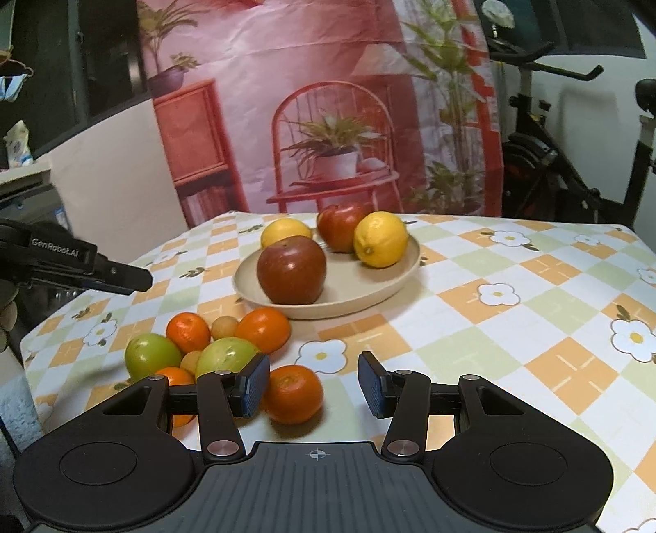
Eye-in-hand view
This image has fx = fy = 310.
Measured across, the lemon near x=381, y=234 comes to 2 inches.
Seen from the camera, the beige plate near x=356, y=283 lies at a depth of 12 inches.
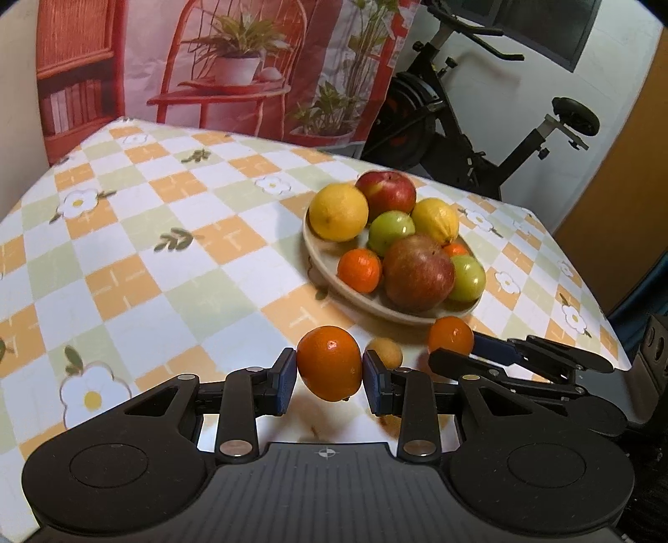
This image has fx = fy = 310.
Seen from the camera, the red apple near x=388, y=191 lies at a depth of 12 inches.
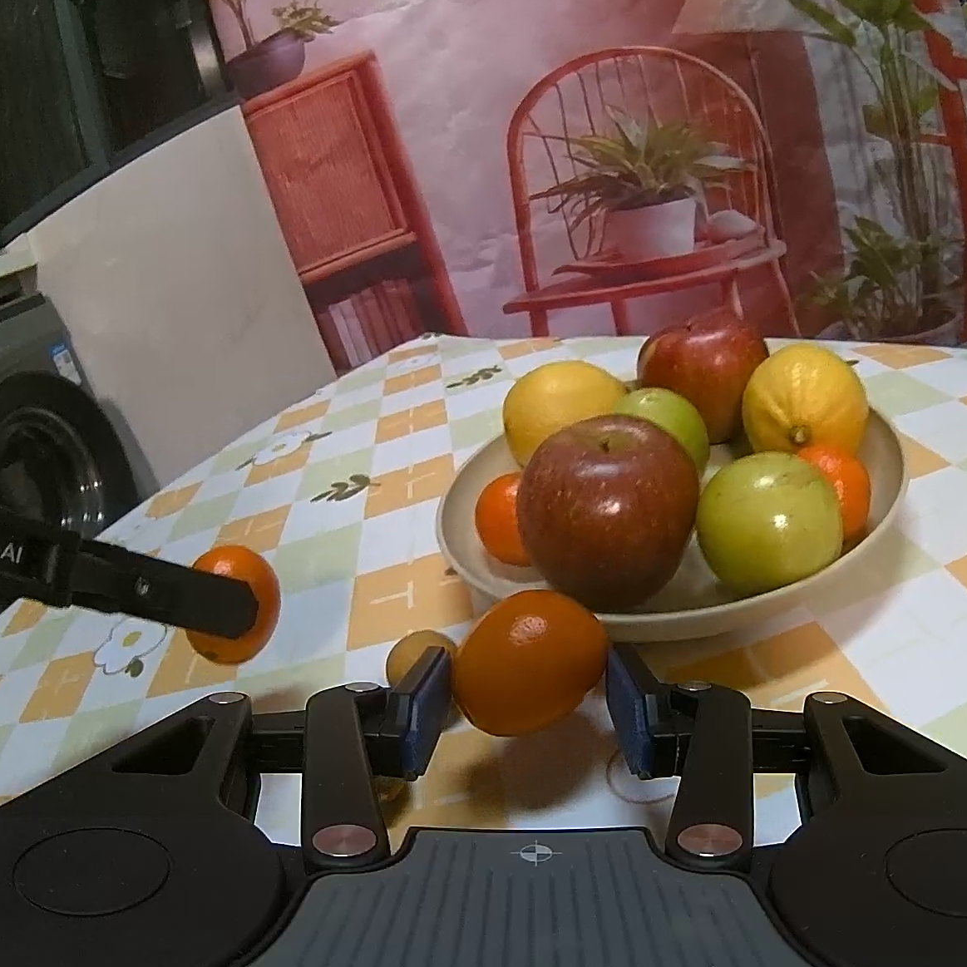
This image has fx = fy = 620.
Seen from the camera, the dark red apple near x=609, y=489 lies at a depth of 7 inches.
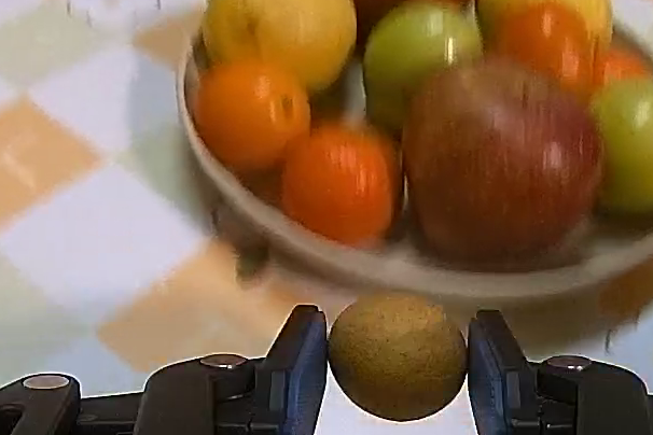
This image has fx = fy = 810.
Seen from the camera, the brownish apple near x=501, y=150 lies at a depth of 9 inches.
